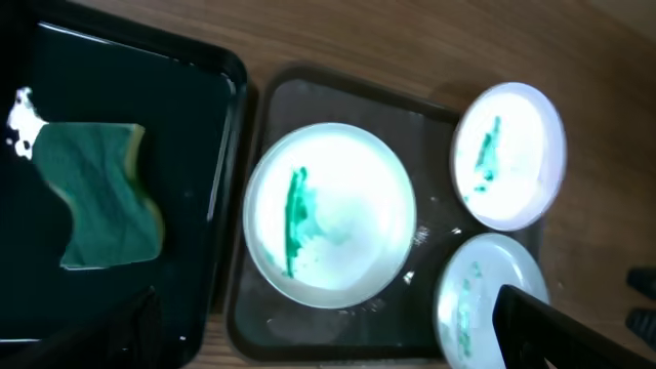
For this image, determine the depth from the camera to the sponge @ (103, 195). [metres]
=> 0.252
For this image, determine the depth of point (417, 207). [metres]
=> 0.392
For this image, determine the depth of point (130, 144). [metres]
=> 0.262
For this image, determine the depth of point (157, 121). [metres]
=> 0.296
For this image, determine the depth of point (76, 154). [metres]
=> 0.247
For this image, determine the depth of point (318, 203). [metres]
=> 0.346
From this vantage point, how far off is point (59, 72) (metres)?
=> 0.271
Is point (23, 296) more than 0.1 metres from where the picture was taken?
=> Yes
